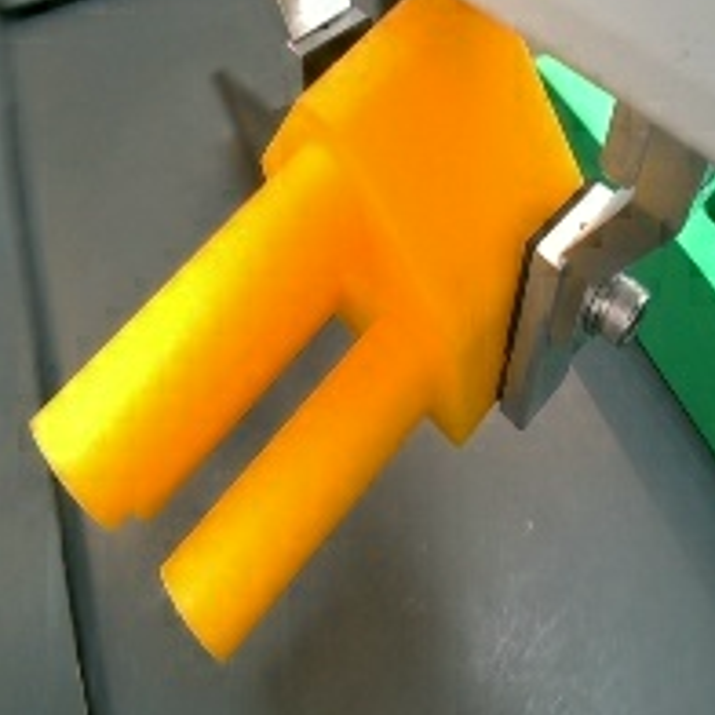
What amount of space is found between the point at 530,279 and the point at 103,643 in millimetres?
194

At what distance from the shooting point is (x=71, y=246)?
320mm

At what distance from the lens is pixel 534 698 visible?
19.8 centimetres

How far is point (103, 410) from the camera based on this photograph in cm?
10.2

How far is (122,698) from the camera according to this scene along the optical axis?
209mm

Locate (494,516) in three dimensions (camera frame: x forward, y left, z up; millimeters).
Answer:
(231, -57, -49)

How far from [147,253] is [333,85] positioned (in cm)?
22.9

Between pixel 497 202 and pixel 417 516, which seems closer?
pixel 497 202

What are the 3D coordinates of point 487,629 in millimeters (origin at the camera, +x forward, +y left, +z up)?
(210, -49, -77)

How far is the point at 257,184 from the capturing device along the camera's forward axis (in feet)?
1.095

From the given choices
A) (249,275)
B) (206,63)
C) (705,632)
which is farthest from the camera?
(206,63)

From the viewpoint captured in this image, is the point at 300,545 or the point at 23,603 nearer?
the point at 300,545

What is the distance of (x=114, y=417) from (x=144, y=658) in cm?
14.2

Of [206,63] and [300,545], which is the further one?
[206,63]

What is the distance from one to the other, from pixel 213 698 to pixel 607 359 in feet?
0.662

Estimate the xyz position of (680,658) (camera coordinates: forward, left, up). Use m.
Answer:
(0.200, -0.119, -0.083)

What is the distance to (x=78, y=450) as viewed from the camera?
3.95 inches

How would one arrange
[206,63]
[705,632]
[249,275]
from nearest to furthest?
[249,275] < [705,632] < [206,63]

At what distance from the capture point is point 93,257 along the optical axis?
0.315 metres

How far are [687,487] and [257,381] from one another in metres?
0.201

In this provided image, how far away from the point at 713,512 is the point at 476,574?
0.101 metres

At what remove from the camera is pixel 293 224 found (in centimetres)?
11.1

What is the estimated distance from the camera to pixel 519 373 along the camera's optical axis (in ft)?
0.411
